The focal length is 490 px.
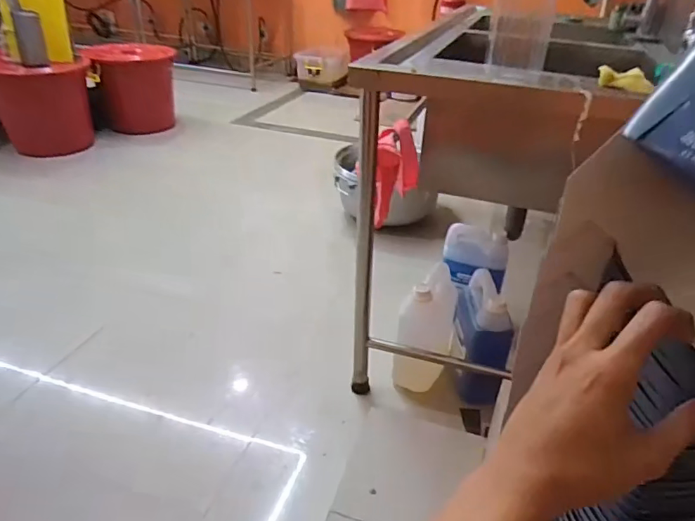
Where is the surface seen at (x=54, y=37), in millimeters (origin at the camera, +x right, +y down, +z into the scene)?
(-1332, -1021, 2342)

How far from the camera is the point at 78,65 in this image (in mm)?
2486

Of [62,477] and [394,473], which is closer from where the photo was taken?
[394,473]

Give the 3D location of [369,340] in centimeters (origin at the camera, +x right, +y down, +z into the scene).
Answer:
(5.5, 19.3, 118.2)

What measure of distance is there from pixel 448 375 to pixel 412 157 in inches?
22.19

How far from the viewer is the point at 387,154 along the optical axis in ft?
3.318

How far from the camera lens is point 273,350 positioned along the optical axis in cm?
196.8

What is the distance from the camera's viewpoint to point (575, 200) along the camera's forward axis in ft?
1.025

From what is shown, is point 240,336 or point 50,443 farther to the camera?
point 240,336

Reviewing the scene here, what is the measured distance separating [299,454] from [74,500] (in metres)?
0.589

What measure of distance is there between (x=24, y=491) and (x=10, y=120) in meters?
1.923

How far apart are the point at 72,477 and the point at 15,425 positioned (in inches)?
7.90

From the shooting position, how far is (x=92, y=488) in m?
1.318

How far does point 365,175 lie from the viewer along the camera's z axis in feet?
3.183

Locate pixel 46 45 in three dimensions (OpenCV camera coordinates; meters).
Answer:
(-1.360, -0.975, 2.328)

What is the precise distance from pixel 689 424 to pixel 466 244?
1.158 m

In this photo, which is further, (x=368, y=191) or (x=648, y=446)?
(x=368, y=191)

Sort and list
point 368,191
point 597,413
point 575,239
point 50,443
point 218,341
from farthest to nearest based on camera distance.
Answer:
point 218,341 > point 50,443 > point 368,191 > point 575,239 > point 597,413

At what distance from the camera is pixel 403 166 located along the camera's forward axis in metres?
1.160

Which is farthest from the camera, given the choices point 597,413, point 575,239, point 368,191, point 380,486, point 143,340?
point 143,340

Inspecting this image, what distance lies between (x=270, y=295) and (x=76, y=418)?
0.877 meters

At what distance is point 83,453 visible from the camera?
128.6cm

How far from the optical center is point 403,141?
3.762ft
